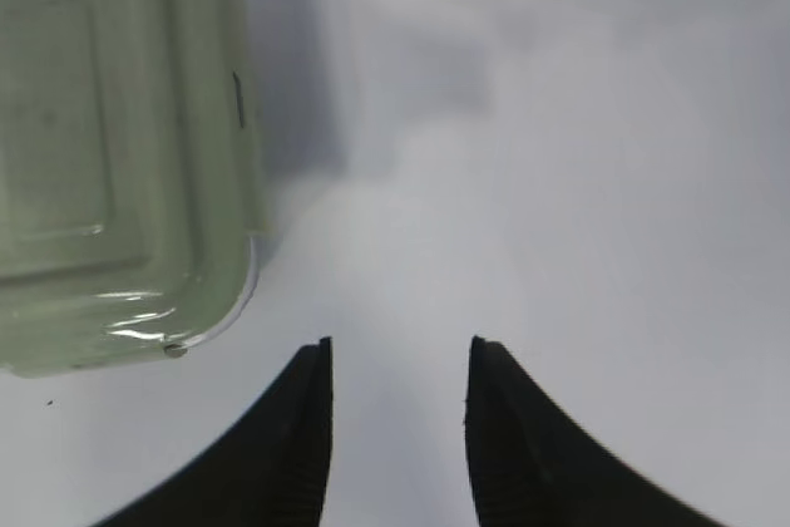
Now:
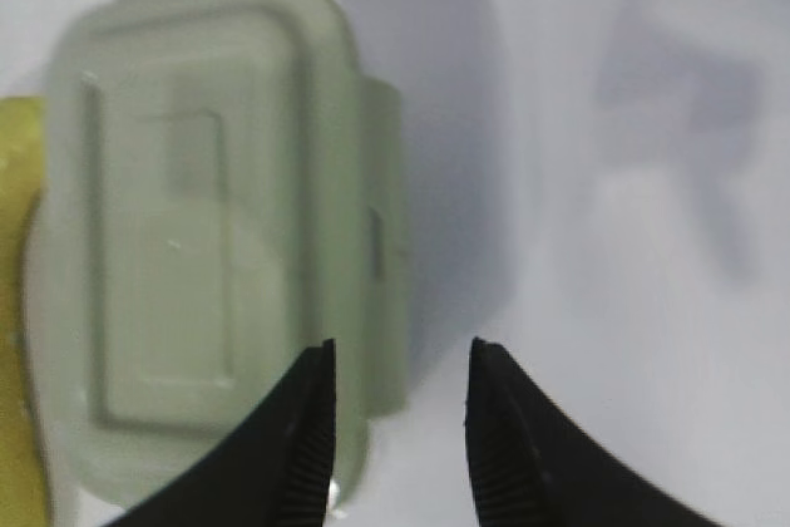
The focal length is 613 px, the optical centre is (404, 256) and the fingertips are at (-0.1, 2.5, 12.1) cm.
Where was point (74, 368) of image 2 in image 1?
out of view
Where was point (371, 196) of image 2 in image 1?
[233, 60]
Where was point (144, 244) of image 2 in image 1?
[21, 117]
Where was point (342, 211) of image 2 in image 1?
[210, 70]
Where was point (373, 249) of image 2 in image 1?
[238, 103]
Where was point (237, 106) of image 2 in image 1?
out of view
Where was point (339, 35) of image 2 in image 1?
out of view
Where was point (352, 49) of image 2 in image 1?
out of view
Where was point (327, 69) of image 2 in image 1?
out of view
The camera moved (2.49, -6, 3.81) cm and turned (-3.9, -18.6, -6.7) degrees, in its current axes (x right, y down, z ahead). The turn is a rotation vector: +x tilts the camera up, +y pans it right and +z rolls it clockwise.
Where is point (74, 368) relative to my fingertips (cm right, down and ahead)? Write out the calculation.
Same point in image 1: out of view, so can't triangulate
Depth ≈ 17.2 cm
Right of the camera ≈ -9.1 cm
Down from the camera ≈ 3.1 cm
Offset = (right, down, depth) − fingertips = (-9.1, 3.1, 17.2) − (-0.1, 2.5, 12.1) = (-9.0, 0.6, 5.1) cm
If I closed now, would that point be between the fingertips? no
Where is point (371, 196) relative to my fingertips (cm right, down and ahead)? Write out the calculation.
Same point in image 1: (233, 60)
Lens distortion: small
With the camera's turn undone = (233, 60) rotated by (3.9, 18.6, 6.7) degrees = (460, 12)
Disparity in y = 12 − 196 = -184 px
Pixels from centre = 12 − 256 = -244 px
Depth = (focal length × move down − pixels from centre × move ahead) ÷ disparity = (613 × (-6) − (-244) × 3.81) ÷ (-184) = (-3678 − (-929.64)) ÷ (-184) = -2748.36 ÷ (-184) = 14.9 cm
Right of the camera = (x − centre x) × depth ÷ focal length = (371 − 404) × 14.9 ÷ 613 = -0.8 cm
Down from the camera = (y − centre y) × depth ÷ focal length = (196 − 256) × 14.9 ÷ 613 = -1.5 cm
Offset = (right, down, depth) − fingertips = (-0.8, -1.5, 14.9) − (-0.1, 2.5, 12.1) = (-0.7, -4.0, 2.8) cm
If I closed now, would that point be between the fingertips? no
